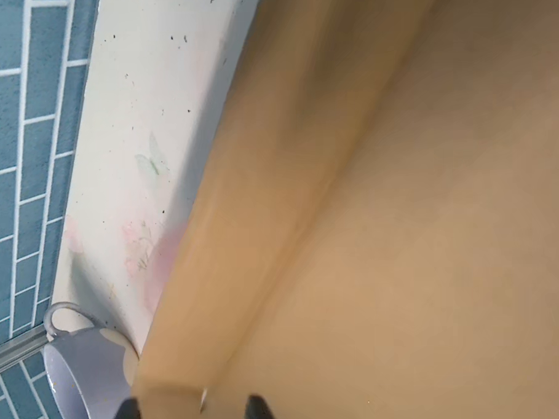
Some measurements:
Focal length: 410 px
Question: Tell me how far into the scene the spot at (418,208) sits, measured from the camera. Give it in m.
Answer: Maybe 0.206 metres.

Question: Please report the distance between the lens and the spot at (403,376). Give it in m.
Answer: Roughly 0.237 metres from the viewpoint.

Question: Estimate how far from the lens the spot at (467,179) is. Give it in m.
Answer: Maybe 0.192 metres.

Question: Estimate the distance between the camera and the spot at (463,295). Give it in m.
Answer: The depth is 0.208 metres.

Question: For this image, is the spot at (1,164) less than 0.3 metres away from the camera? Write 1 for yes and 0 for no.
Answer: 0

Question: How far are the spot at (463,295) and the spot at (119,336) from each other (m)?
Answer: They're about 0.375 metres apart.

Question: the depth at the spot at (141,253) (m)?
Answer: 0.398 metres.

Question: The spot at (141,253) from the spot at (1,164), distance (m)?
Answer: About 0.186 metres.

